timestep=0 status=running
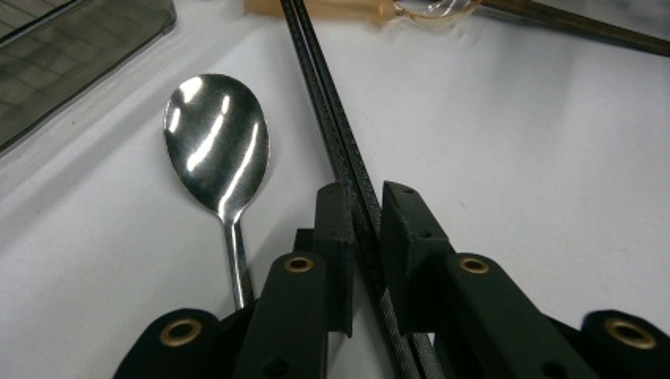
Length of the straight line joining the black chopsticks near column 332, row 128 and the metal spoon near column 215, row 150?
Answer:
about 0.041 m
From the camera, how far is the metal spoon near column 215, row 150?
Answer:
about 0.119 m
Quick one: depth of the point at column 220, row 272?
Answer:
about 0.111 m
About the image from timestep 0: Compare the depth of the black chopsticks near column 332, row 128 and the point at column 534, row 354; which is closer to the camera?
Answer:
the point at column 534, row 354
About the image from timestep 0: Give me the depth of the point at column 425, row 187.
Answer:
about 0.139 m
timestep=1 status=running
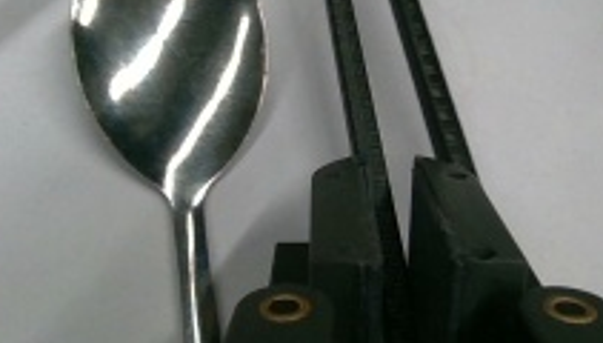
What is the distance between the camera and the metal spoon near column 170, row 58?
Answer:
about 0.115 m
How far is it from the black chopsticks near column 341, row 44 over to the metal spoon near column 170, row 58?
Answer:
about 0.037 m
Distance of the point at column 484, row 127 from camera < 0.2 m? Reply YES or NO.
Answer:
YES
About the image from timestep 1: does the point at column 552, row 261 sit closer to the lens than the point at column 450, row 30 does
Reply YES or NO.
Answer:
YES
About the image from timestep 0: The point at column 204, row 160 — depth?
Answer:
about 0.118 m
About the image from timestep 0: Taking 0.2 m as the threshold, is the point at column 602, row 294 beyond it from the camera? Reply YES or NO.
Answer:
NO
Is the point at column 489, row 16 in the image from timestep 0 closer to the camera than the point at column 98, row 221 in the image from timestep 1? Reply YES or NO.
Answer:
NO
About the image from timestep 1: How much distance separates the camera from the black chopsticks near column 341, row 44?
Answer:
about 0.130 m
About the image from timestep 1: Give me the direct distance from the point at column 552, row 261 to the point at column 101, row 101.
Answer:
about 0.089 m
